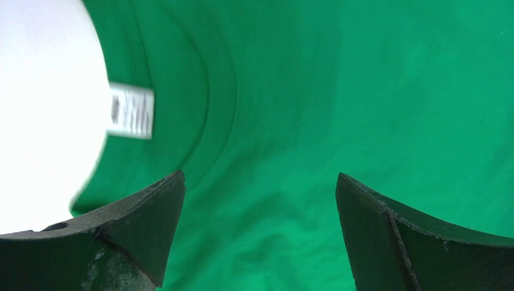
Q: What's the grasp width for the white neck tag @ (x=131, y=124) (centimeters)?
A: Just about 2.8 centimeters.
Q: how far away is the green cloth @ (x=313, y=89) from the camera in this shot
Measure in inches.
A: 8.4 inches.
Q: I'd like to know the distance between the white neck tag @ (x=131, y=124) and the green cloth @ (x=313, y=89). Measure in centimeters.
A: Somewhere around 14.1 centimeters.
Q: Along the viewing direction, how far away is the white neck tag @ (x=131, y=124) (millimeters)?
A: 186 millimeters, roughly.
